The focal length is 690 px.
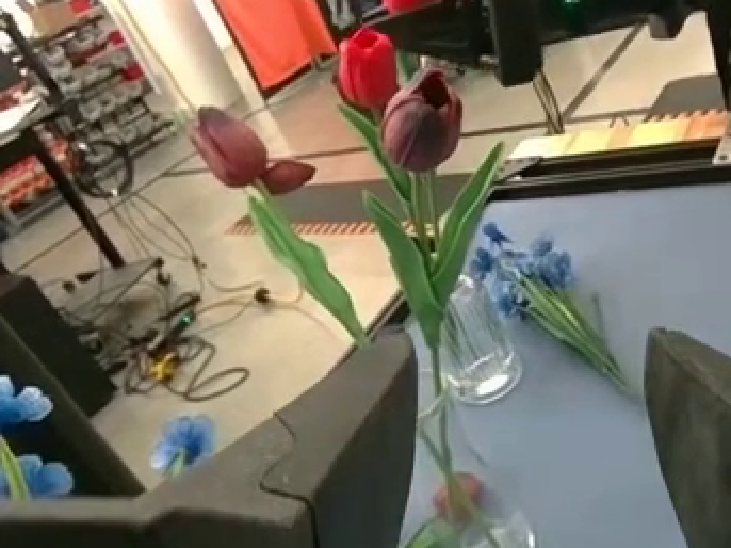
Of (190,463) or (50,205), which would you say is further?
(50,205)

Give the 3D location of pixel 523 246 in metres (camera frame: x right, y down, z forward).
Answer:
(0.178, -0.031, 0.757)

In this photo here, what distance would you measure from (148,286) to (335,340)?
1.452m

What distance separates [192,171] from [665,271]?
4.710m

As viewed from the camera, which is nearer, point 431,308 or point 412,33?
point 431,308

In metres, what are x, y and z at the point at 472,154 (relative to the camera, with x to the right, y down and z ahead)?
(0.531, -0.588, 3.344)

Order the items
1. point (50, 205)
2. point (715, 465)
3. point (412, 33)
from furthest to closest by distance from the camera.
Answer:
point (50, 205) → point (412, 33) → point (715, 465)

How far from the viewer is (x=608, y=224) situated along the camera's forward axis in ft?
2.344

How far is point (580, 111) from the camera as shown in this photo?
3.121 m

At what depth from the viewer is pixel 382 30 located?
42.5 centimetres

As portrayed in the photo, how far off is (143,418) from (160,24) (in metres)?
3.810

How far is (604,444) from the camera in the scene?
0.485 meters

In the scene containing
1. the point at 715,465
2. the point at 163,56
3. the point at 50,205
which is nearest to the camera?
the point at 715,465

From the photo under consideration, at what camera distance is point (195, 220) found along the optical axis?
416.4 centimetres

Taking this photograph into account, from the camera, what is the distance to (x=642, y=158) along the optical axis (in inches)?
31.03

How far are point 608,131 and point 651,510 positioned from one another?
0.610 m

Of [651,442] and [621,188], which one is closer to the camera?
[651,442]

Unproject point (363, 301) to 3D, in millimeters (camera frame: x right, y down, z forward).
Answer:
(3, 100, 2578)

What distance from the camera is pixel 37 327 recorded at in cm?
258.1

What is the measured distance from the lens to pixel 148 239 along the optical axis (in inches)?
161.10

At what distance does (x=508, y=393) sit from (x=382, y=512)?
507 mm

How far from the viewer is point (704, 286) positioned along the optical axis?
0.567 m

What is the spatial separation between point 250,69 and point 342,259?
10.462ft
